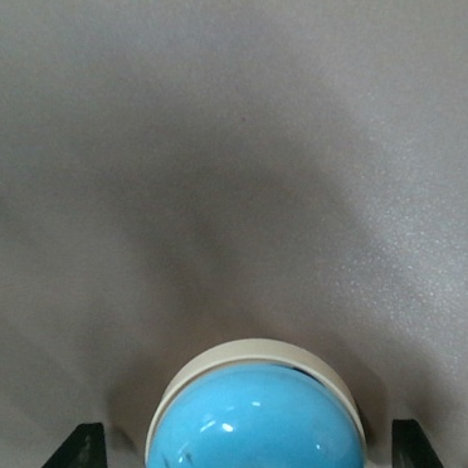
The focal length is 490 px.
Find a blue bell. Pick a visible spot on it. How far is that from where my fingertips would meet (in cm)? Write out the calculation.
Where the fingertips would meet: pixel (248, 429), depth ≈ 16.4 cm
Blue bell: pixel (254, 452), depth ≈ 11.2 cm
Ahead = object depth - fingertip depth = 11.2 - 16.4 = -5.2 cm
Right of the fingertips ≈ 0.5 cm
Down from the fingertips ≈ -1.4 cm
Straight-line distance = √(ahead² + right² + down²) = √((-5.2)² + 0.5² + (-1.4)²) = 5.4 cm
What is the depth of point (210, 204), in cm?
13.8
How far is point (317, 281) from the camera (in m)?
0.14
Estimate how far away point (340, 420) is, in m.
0.12
